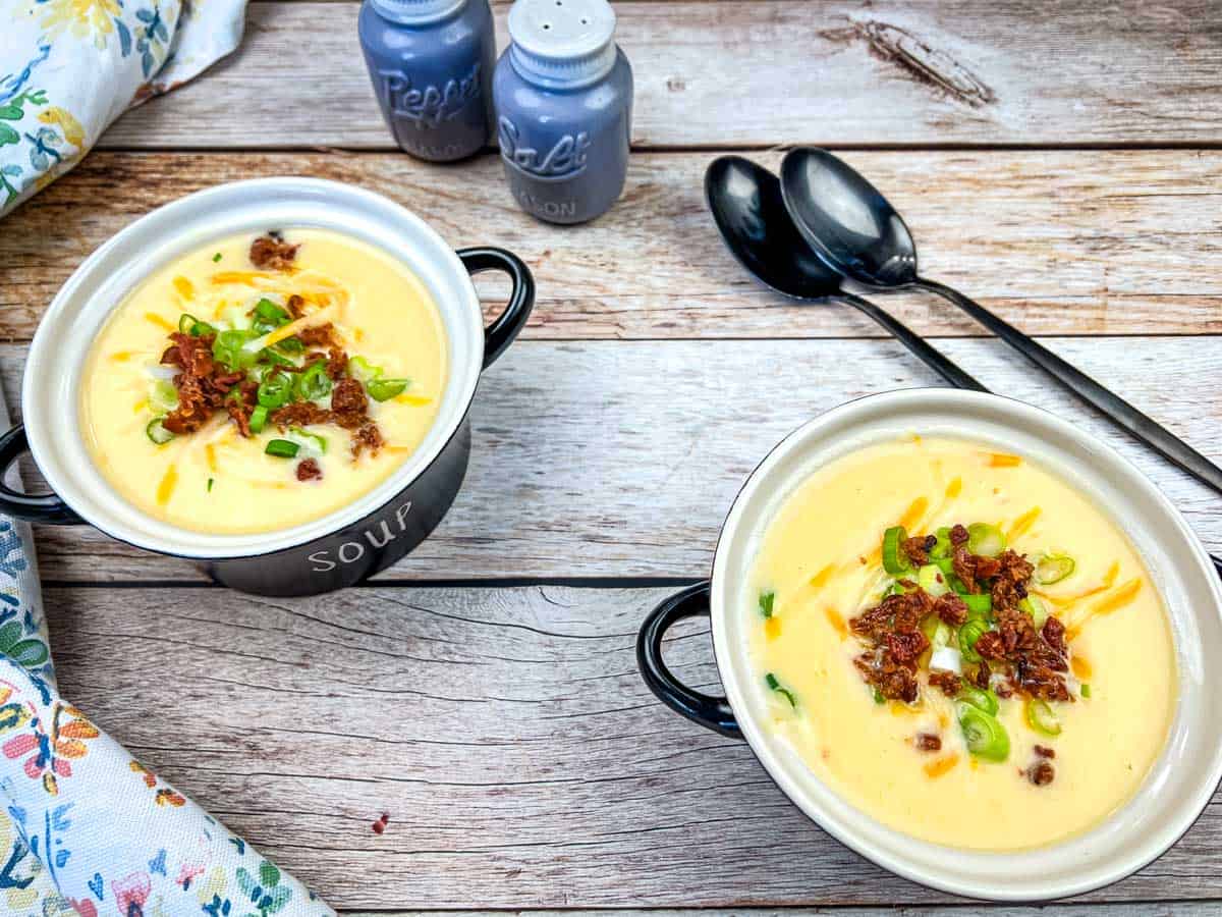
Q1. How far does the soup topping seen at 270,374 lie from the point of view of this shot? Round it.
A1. The camera is 18 in from the soup topping seen at 270,374.

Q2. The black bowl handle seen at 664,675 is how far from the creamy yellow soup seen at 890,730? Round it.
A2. roughly 2 in

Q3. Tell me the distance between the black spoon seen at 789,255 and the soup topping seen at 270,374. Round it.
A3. Straight line: 7 in.

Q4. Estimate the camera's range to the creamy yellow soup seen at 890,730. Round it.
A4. 16 in.

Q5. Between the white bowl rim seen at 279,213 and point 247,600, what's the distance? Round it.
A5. roughly 4 in

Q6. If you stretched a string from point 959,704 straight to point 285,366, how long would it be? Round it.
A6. Just about 8 in.

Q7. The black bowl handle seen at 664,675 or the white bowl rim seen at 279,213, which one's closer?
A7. I'd say the black bowl handle.

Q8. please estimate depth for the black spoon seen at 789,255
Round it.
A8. It's 20 in away.

